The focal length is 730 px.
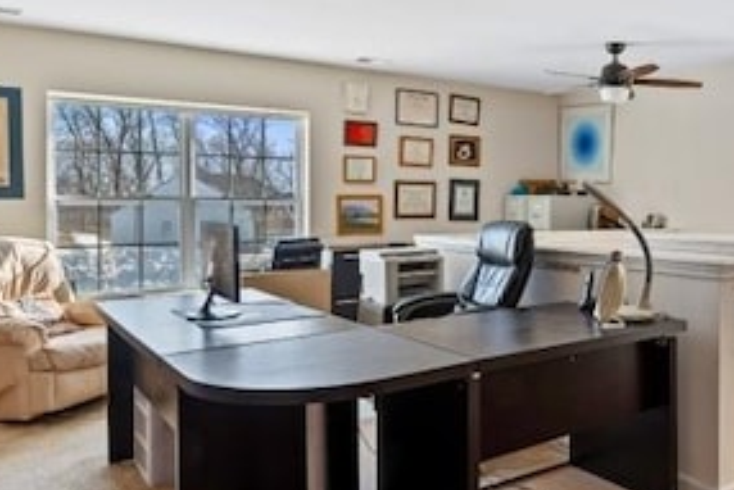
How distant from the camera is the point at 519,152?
23.0 ft

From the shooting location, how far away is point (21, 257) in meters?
5.04

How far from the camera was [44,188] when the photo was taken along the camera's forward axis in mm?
5433

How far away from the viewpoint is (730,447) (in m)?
2.63

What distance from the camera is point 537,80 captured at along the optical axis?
21.1 ft

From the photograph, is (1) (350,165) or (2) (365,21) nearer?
(2) (365,21)

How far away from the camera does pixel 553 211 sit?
21.5 feet

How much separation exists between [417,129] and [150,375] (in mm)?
3932

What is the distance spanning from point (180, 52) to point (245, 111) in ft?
1.94

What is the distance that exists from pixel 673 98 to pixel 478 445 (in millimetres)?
4595

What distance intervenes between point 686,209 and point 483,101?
7.23ft

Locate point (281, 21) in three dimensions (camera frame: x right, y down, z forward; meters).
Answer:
(-0.48, -1.40, 4.75)

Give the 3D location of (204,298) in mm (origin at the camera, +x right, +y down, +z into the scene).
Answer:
(-694, 244, 3602)

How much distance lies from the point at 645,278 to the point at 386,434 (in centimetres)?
122

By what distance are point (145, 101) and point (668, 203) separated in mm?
4132

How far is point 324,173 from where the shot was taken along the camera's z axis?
617 centimetres

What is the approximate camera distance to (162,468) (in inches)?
129

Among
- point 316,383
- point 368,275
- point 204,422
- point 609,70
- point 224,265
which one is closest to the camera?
point 316,383

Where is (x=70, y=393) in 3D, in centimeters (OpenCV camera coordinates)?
(-154, 81, 450)

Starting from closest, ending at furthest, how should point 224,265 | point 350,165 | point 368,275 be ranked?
point 224,265, point 368,275, point 350,165

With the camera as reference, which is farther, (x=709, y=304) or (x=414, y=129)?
(x=414, y=129)

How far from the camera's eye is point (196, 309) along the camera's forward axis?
3.37m

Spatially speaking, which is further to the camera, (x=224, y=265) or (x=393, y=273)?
(x=393, y=273)
